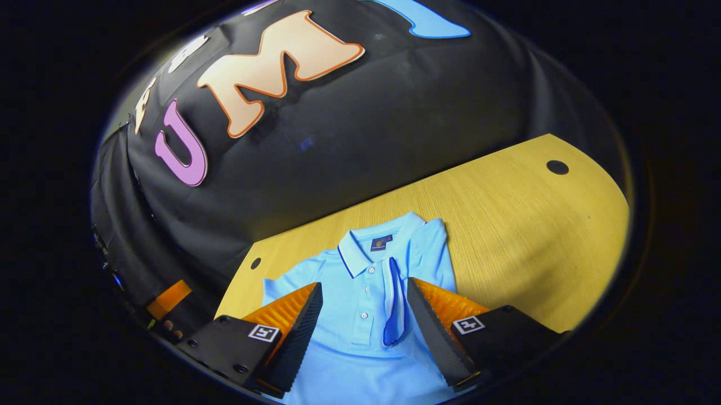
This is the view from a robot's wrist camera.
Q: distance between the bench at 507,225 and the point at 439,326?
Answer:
225 mm
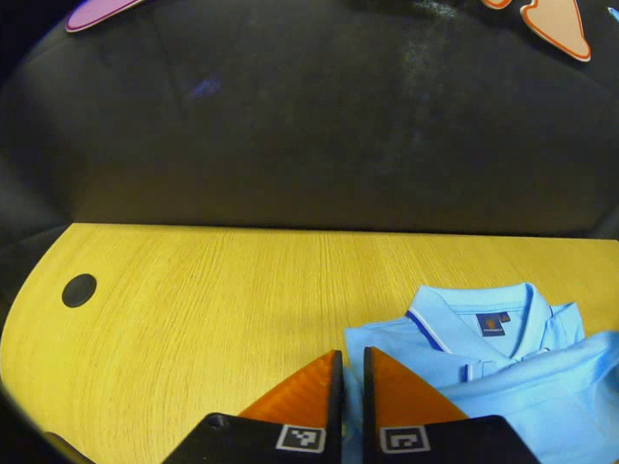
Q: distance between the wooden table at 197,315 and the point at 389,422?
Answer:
187 mm
